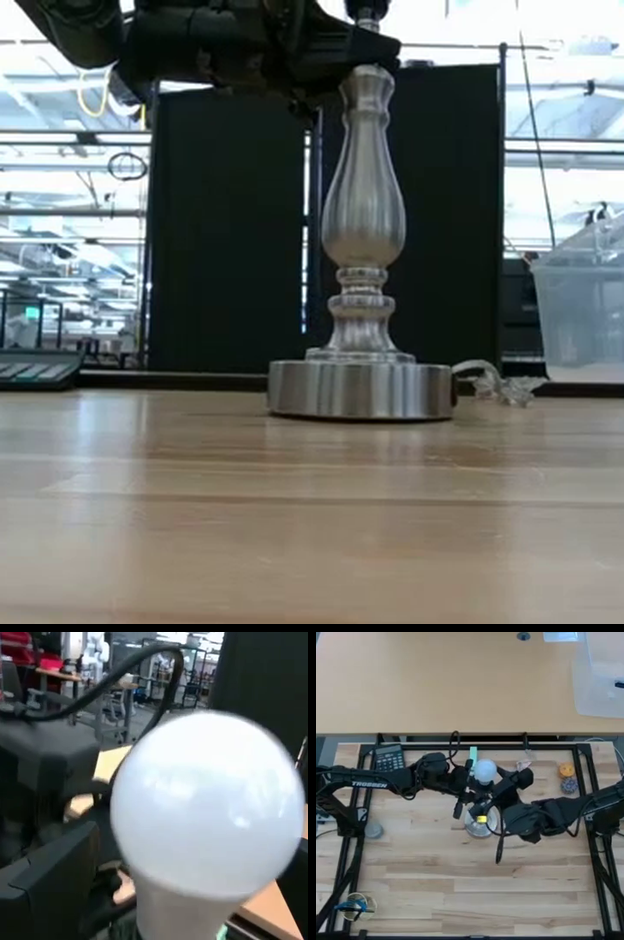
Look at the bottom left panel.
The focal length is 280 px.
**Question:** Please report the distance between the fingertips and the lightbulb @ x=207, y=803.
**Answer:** 4.4 cm

